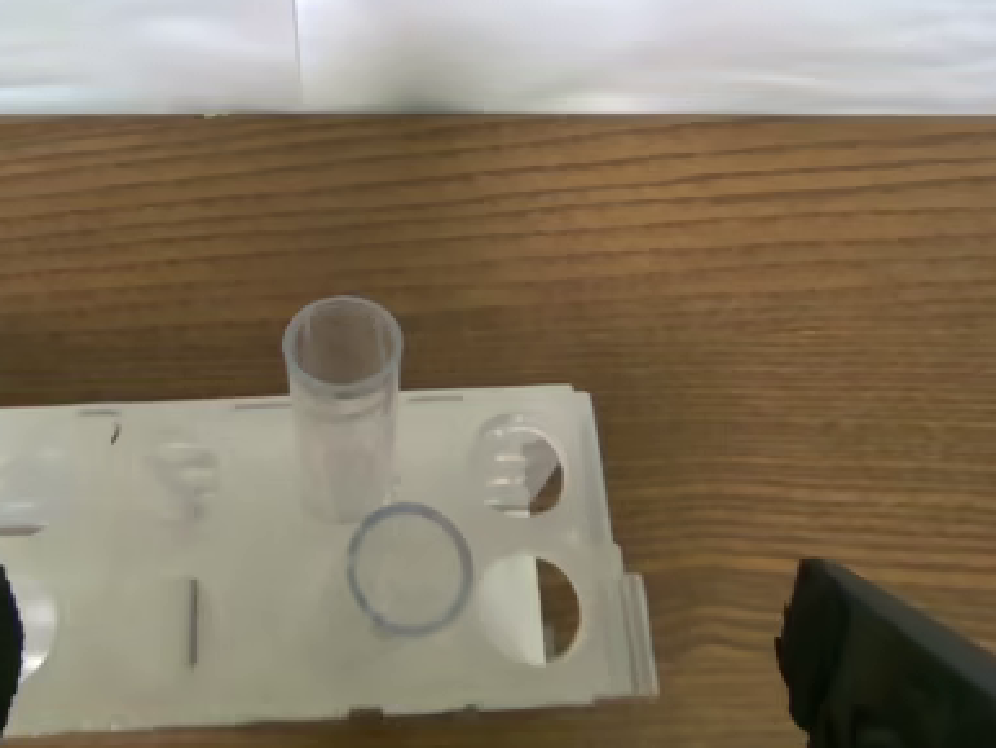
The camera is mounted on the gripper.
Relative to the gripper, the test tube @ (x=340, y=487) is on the left.
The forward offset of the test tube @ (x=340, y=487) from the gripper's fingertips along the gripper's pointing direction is 4.8 cm.
